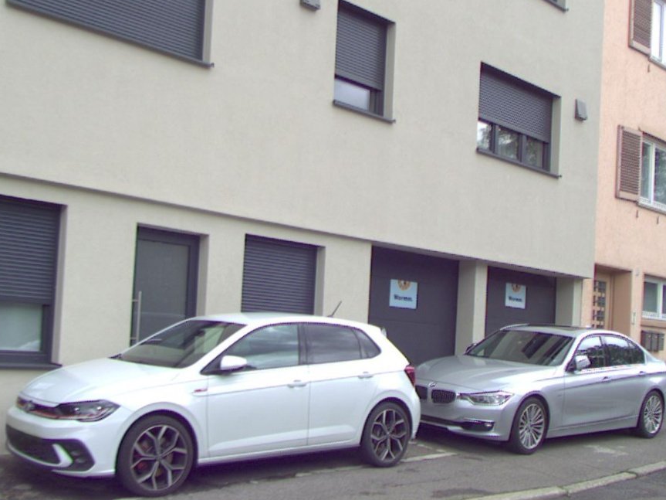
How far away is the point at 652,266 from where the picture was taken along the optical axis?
1610 cm

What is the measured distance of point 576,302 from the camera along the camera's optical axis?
14258mm

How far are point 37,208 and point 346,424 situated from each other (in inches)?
146

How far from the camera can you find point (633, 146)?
15.6 m

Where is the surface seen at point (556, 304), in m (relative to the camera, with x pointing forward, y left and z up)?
(14.40, -4.10, -0.99)

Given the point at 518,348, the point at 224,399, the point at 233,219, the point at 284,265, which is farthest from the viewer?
the point at 518,348

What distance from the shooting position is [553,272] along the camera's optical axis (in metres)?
13.8

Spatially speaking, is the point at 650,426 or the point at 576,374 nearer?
the point at 576,374

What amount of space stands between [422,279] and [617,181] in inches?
215

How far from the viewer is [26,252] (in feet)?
24.5

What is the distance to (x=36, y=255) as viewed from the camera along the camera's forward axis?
754 centimetres

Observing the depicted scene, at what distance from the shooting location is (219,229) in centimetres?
889

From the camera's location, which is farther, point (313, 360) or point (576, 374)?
point (576, 374)

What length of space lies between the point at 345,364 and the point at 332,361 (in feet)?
1.40

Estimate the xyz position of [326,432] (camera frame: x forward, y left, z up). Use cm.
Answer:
(699, 6, -162)

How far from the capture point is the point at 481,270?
40.7ft

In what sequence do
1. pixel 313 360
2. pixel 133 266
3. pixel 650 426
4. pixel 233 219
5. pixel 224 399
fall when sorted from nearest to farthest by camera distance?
pixel 224 399
pixel 313 360
pixel 133 266
pixel 233 219
pixel 650 426

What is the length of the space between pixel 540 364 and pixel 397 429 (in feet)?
9.17

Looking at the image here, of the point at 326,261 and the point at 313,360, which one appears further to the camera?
the point at 326,261

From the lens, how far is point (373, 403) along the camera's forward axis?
24.2 ft

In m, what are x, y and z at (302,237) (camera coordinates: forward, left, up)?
(9.73, 0.40, 0.14)

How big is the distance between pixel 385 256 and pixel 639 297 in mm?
7498

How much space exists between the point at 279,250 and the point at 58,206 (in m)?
2.97
